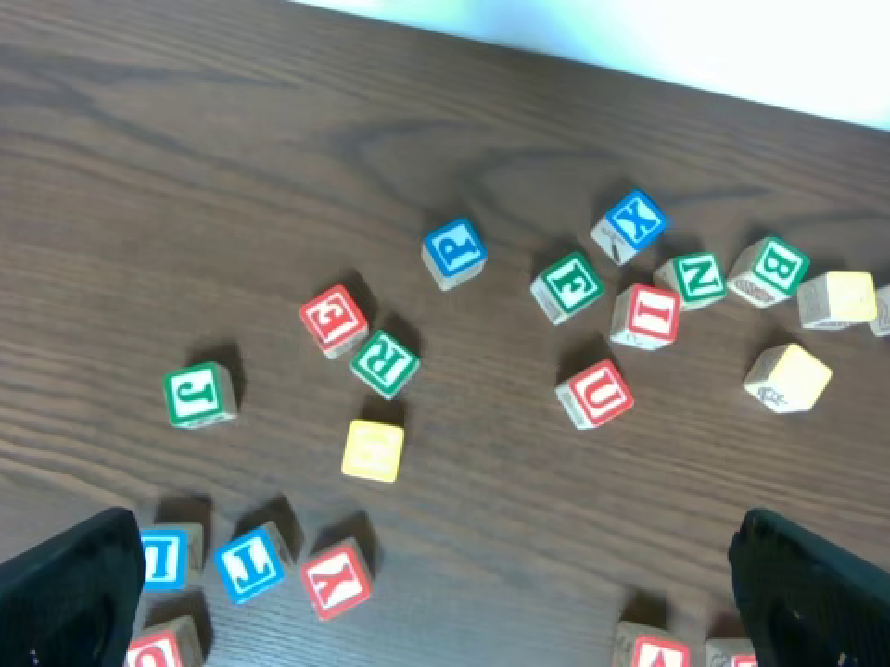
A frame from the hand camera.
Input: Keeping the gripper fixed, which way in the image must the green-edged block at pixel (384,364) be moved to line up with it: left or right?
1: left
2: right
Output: 2
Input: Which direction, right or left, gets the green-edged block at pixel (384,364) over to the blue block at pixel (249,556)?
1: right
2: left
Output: 2
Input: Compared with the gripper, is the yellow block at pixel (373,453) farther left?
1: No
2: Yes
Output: 2
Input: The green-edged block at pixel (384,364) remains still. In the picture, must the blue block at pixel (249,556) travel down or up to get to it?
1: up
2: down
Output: 1
